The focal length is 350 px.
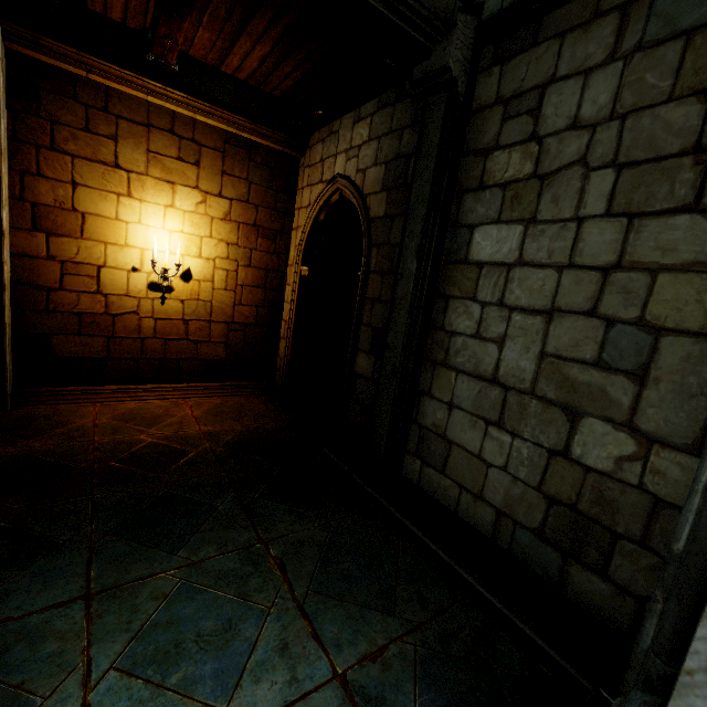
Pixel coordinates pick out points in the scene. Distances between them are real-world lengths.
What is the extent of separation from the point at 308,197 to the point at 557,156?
14.3ft

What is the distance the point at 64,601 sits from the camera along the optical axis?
2.35 m

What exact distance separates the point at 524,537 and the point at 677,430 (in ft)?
4.87

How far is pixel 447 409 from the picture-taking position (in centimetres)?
374

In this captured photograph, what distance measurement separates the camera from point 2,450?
3.90 m

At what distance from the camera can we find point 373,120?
4.82 meters

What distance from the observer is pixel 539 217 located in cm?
300

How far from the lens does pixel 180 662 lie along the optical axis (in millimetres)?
2100

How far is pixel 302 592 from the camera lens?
270 cm

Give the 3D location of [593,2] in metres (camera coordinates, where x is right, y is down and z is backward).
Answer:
(1.83, -2.67, -2.70)

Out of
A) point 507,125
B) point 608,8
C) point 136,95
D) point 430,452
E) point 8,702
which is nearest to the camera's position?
point 8,702

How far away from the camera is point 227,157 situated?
19.3 ft

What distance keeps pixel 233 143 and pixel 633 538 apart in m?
7.09

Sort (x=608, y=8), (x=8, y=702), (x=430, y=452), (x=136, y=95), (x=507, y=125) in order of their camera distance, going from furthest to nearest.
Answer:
(x=136, y=95) > (x=430, y=452) > (x=507, y=125) > (x=608, y=8) > (x=8, y=702)

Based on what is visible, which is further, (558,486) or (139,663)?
(558,486)

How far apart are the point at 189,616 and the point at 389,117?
5500mm

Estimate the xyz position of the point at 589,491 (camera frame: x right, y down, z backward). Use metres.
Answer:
(1.78, 1.04, -2.66)

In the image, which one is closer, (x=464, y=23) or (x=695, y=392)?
(x=695, y=392)

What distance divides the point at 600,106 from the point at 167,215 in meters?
5.66

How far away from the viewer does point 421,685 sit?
217cm

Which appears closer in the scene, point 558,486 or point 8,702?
point 8,702

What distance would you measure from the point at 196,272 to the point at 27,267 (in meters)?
2.16

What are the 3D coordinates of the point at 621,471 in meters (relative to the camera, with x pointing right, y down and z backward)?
(1.90, 0.83, -2.50)
